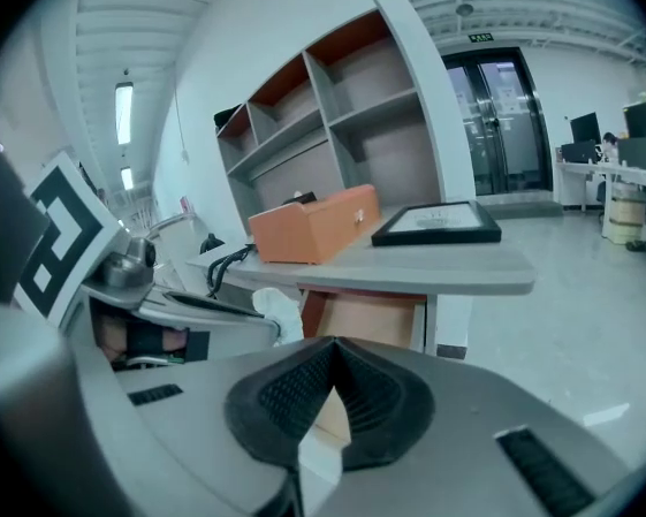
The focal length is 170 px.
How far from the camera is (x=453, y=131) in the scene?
1.072 feet

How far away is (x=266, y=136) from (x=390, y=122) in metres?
0.479

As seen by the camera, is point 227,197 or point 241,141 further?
point 227,197

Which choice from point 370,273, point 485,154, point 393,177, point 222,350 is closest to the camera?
point 222,350

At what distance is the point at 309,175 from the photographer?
654mm

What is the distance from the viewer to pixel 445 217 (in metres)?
0.219

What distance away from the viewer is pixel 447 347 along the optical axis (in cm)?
61.9

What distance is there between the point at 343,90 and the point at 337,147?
9.63 inches

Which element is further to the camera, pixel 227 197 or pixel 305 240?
pixel 227 197

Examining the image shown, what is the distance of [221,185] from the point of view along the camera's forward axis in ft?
3.447

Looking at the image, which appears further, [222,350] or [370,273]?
[370,273]

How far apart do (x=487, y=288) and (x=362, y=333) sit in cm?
20.8

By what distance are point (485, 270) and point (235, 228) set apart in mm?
1335

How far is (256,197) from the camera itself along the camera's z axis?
0.882 meters

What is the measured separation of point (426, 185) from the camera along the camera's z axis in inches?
17.17

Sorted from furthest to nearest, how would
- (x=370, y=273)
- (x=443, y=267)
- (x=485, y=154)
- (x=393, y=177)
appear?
(x=485, y=154) → (x=393, y=177) → (x=370, y=273) → (x=443, y=267)

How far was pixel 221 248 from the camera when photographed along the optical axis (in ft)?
2.431

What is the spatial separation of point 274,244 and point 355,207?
150 millimetres

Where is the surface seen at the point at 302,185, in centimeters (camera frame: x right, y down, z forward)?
(-9.1, -30.8, 69.7)

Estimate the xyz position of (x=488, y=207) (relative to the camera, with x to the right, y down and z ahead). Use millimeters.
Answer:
(2506, -745, 1874)

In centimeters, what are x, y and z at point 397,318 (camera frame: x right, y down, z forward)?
(11.5, 9.5, 24.6)

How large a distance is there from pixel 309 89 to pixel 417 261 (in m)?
0.736

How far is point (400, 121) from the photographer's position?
0.390 meters
